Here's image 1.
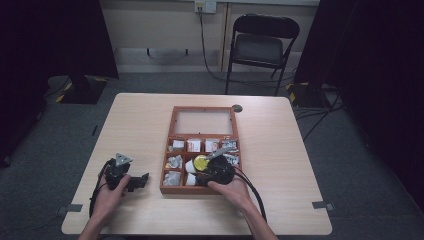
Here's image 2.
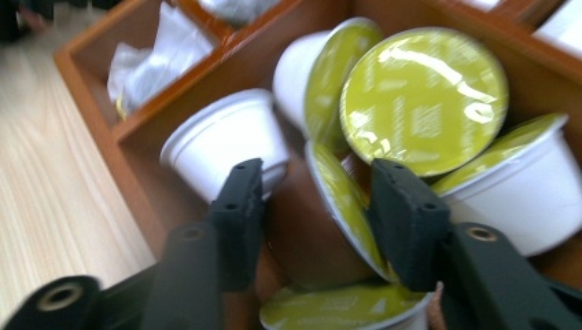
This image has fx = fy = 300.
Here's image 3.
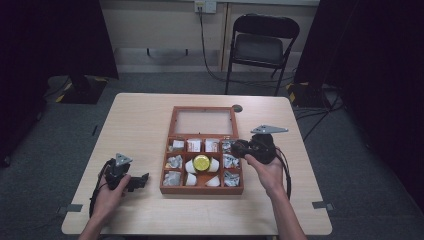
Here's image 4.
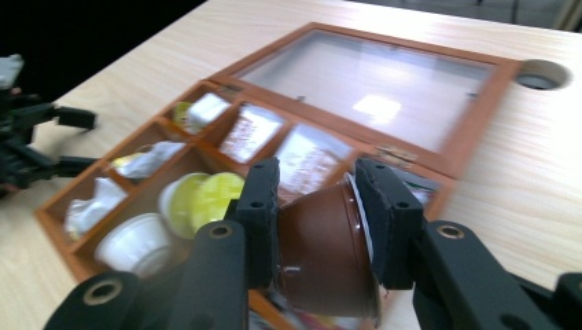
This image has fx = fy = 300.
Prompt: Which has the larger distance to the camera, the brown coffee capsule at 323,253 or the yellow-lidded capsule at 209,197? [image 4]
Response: the yellow-lidded capsule

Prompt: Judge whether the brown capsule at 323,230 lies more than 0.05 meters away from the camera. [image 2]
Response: yep

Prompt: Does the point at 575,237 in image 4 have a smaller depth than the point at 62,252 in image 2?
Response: nope

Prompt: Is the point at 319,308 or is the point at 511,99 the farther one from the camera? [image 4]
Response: the point at 511,99

